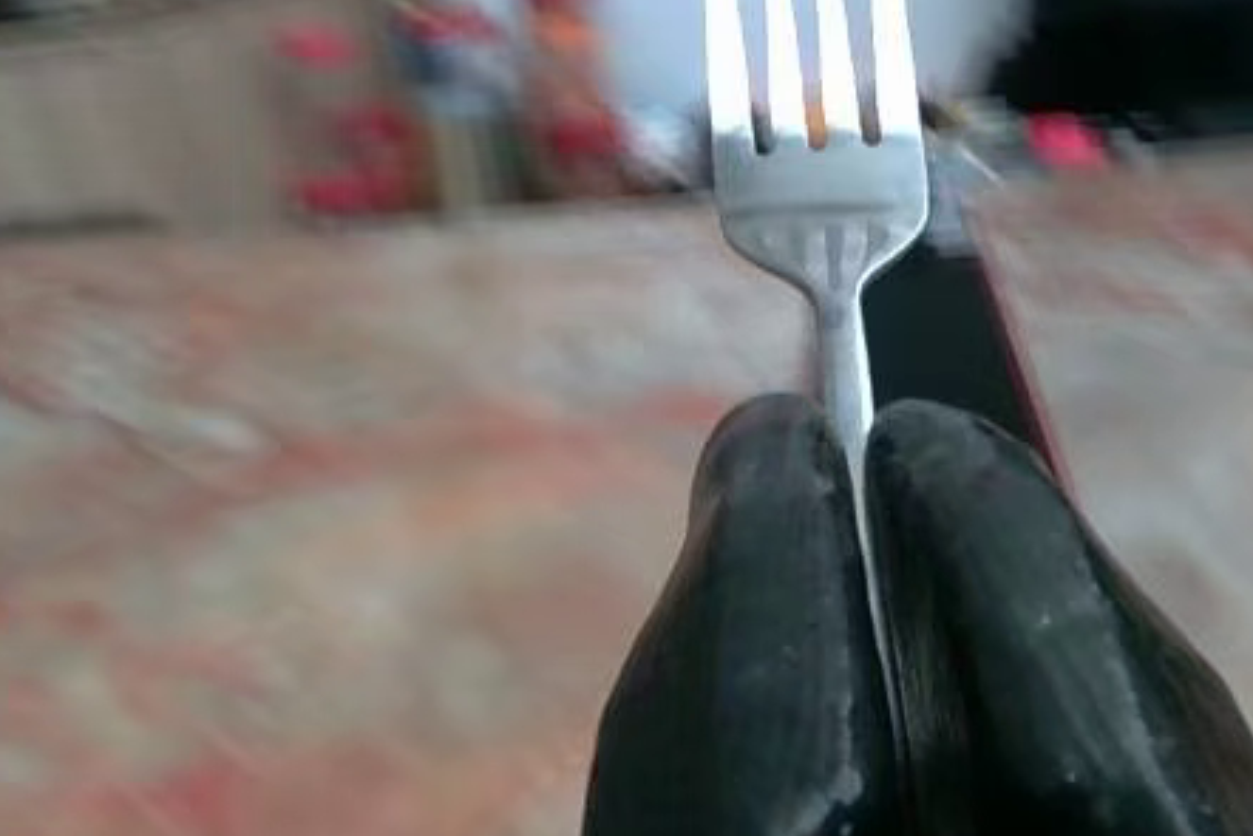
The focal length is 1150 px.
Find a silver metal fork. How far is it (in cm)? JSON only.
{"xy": [826, 216], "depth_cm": 12.3}
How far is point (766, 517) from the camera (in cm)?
7.3
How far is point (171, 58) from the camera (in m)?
0.795
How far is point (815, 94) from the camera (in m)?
0.135
